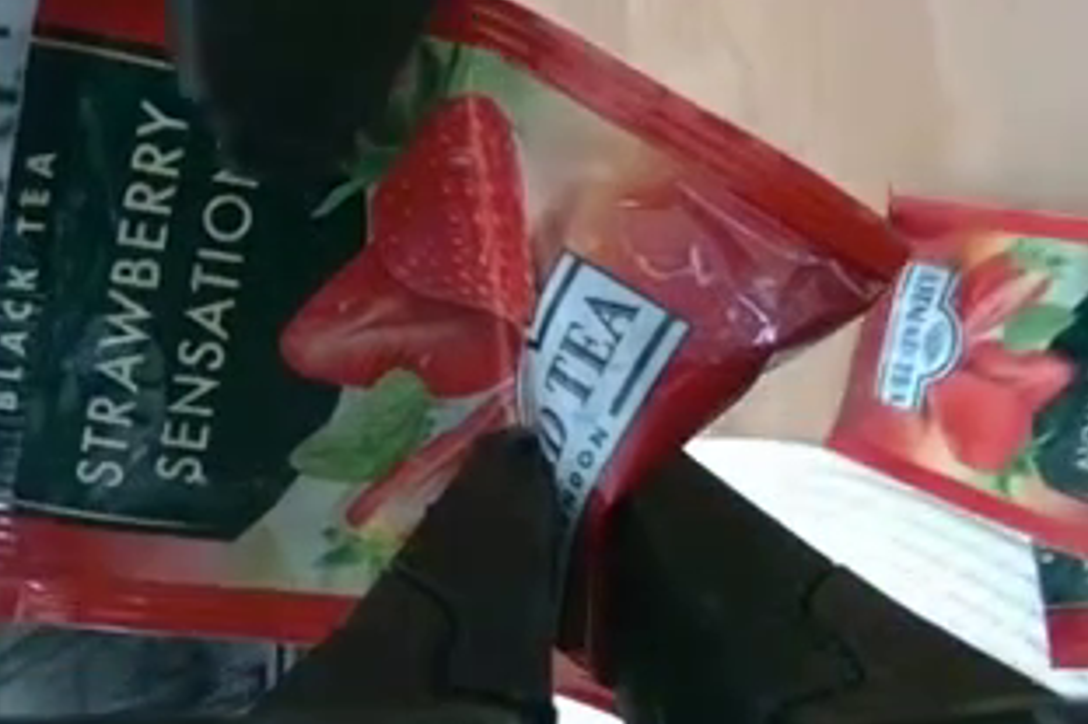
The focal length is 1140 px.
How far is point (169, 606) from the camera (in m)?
0.116
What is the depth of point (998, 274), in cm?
23.3
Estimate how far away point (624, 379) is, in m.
0.093
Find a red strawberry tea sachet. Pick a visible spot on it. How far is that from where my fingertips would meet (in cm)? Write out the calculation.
Where the fingertips would meet: at (558, 461), depth ≈ 11.0 cm
Red strawberry tea sachet: at (1047, 337), depth ≈ 22.2 cm
Ahead = object depth − fingertip depth = 22.2 − 11.0 = 11.2 cm
Right of the fingertips ≈ 10.7 cm
Down from the fingertips ≈ -0.4 cm
Straight-line distance = √(ahead² + right² + down²) = √(11.2² + 10.7² + (-0.4)²) = 15.5 cm
